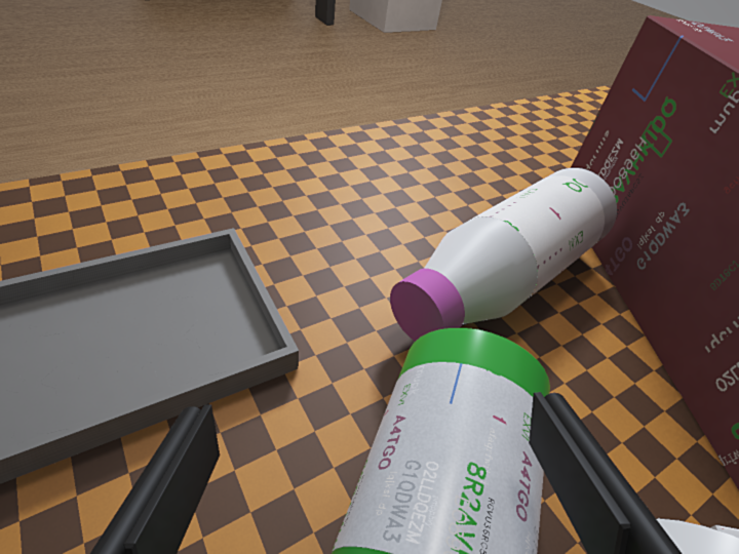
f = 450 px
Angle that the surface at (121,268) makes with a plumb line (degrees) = 0 deg
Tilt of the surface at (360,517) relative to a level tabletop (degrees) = 58 deg
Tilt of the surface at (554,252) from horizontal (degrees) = 57 deg
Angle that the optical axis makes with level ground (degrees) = 45 deg
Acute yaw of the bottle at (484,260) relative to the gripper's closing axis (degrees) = 41 deg
